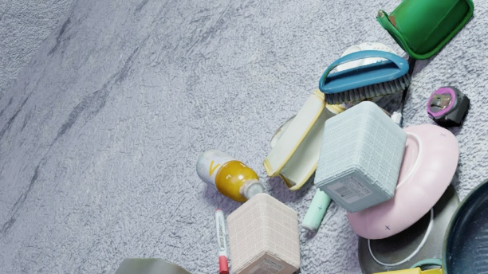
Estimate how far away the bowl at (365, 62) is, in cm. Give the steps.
Opposite edges: (340, 103), (395, 50)
True size across the view ≈ 12.5 cm
Size in pixels = √((395 − 340)² + (103 − 50)²) = 76 px
Focal length ≈ 730 px
Distance = focal length × true size ÷ size in pixels = 730 × 12.5 ÷ 76 = 120.1 cm
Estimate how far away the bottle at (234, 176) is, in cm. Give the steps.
Opposite edges: (203, 152), (263, 192)
True size across the view ≈ 12.9 cm
Size in pixels = √((263 − 203)² + (192 − 152)²) = 72 px
Distance = focal length × true size ÷ size in pixels = 730 × 12.9 ÷ 72 = 130.8 cm
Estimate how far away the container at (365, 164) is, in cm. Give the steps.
Opposite edges: (361, 102), (360, 210)
True size across the view ≈ 14.3 cm
Size in pixels = √((361 − 360)² + (210 − 102)²) = 108 px
Distance = focal length × true size ÷ size in pixels = 730 × 14.3 ÷ 108 = 96.7 cm
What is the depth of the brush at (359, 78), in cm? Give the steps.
Opposite edges: (318, 88), (408, 65)
True size across the view ≈ 14.2 cm
Size in pixels = √((408 − 318)² + (88 − 65)²) = 93 px
Distance = focal length × true size ÷ size in pixels = 730 × 14.2 ÷ 93 = 111.5 cm
